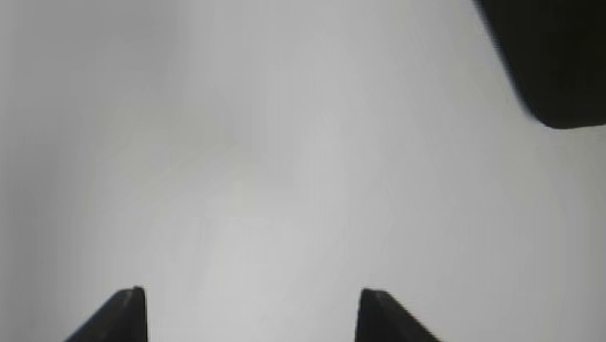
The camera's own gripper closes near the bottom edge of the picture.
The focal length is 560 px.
What left/right and up/down correction puts the bag @ (548, 17) dead ahead of the jaws (meters)?
right 0.134, up 0.050
Tell me how much farther the gripper must advance to line up with the bag @ (548, 17). Report lengths in meters. Digits only.
0.162
